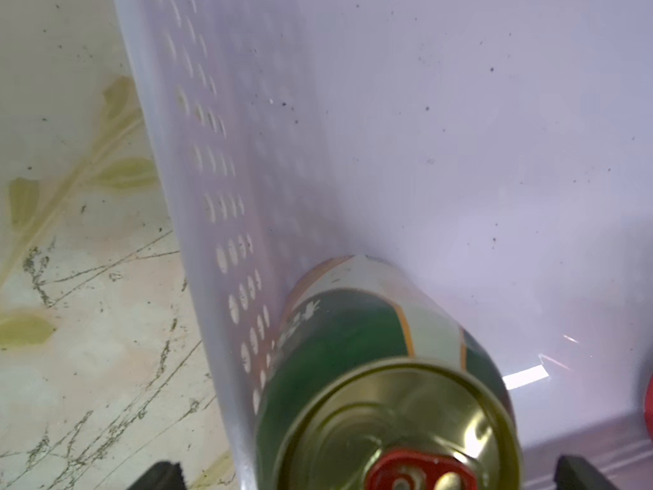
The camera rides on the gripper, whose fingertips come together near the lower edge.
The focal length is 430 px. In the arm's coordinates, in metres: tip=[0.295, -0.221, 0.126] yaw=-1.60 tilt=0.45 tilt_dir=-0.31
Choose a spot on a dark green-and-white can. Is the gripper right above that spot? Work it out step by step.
Dark green-and-white can: pixel (394, 466)
Spot straight below the gripper: (369, 484)
Gap right in the picture ≈ 0.005 m
Gap up in the picture ≈ 0.006 m
Picture right, in the arm's axes = (cos(yaw), sin(yaw)) = (cos(-1.60), sin(-1.60)) = (-0.029, -1.000)
Picture up, in the arm's axes = (-sin(yaw), cos(yaw)) = (1.000, -0.029)
Move = gap right × picture right + gap up × picture up = 0.005 × (-0.029, -1.000) + 0.006 × (1.000, -0.029) = (0.006, -0.005) m
Target = tip + move = (0.295, -0.221) + (0.006, -0.005) = (0.301, -0.226) m
Distance to move = √(0.006² + (-0.005)²) = 0.008 m
Lined up (within 0.02 m)? 0.008 < 0.02, so yes
